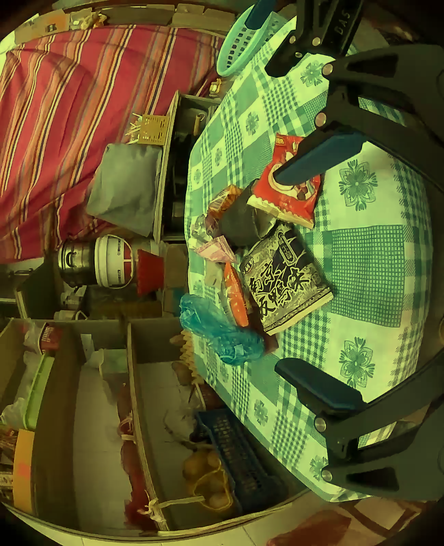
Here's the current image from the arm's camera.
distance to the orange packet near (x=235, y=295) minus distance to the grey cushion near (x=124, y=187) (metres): -0.63
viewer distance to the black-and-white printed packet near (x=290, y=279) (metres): 0.20
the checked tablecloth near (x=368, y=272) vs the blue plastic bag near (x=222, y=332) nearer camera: checked tablecloth
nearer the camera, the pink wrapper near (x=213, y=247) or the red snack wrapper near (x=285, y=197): red snack wrapper
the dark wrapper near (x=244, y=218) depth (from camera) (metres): 0.25
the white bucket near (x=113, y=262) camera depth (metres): 1.05
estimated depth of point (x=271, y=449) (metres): 0.25
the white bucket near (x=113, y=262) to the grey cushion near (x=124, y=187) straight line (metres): 0.41
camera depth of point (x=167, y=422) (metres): 0.64
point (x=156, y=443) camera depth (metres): 0.55
